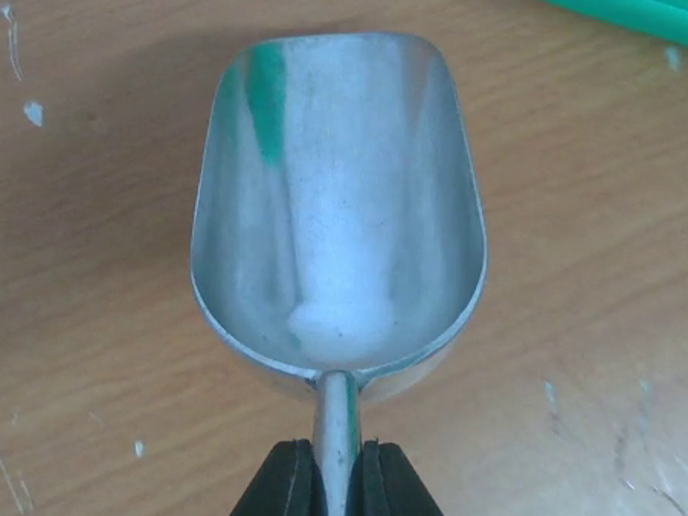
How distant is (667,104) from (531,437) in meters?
0.118

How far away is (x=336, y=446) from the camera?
0.279 feet

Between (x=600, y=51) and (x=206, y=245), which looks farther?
(x=600, y=51)

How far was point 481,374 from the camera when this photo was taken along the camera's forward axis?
18.8 cm

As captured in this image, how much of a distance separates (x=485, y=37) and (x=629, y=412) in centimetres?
12.9

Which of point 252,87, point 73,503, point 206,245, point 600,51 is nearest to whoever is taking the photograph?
point 206,245

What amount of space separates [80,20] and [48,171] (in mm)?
48

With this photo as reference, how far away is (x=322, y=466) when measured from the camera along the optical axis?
84 millimetres

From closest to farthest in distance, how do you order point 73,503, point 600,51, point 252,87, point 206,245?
point 206,245 → point 252,87 → point 73,503 → point 600,51

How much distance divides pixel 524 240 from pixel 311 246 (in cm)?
10.1

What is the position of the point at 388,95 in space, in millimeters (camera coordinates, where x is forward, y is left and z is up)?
(129, -9, 35)

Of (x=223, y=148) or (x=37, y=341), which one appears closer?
(x=223, y=148)

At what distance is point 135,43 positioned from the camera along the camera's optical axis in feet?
0.606

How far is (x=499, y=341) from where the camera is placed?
18.9 cm

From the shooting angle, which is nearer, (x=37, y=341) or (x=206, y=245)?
(x=206, y=245)

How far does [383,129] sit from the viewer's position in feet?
0.413

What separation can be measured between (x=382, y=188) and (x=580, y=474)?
0.127 m

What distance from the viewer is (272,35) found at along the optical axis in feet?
0.618

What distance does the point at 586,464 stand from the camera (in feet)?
0.620

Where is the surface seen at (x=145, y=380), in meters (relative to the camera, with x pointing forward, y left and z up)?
(0.179, 0.060, -0.037)

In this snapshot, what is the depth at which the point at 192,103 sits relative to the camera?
18.5cm

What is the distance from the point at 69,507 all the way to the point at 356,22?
0.173m

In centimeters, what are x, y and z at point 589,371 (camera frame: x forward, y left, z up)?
(19.1, -7.8, -3.6)
